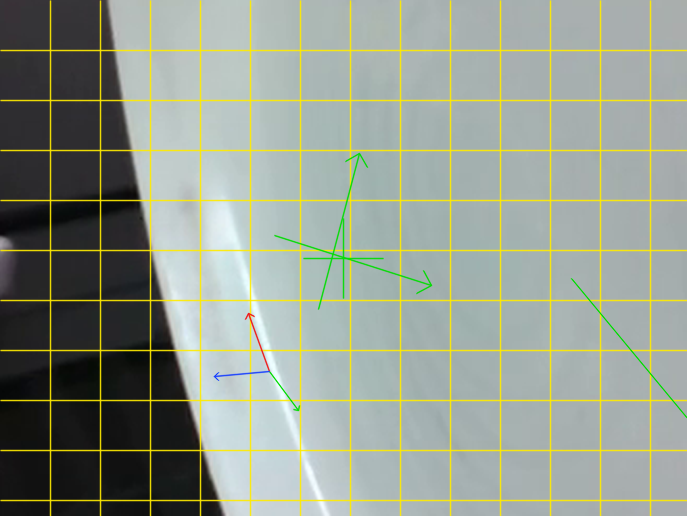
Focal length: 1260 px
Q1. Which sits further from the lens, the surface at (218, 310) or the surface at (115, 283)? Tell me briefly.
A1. The surface at (115, 283) is further away.

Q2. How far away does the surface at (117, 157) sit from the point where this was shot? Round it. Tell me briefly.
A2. Roughly 61 cm.

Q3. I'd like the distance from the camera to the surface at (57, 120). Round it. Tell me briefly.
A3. It's 62 cm away.

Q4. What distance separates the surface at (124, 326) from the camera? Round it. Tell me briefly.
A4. Roughly 54 cm from the viewpoint.

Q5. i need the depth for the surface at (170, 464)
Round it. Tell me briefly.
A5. Roughly 50 cm.

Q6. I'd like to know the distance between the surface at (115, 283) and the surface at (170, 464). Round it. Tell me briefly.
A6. They're about 10 cm apart.

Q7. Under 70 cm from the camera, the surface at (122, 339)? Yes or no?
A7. Yes.

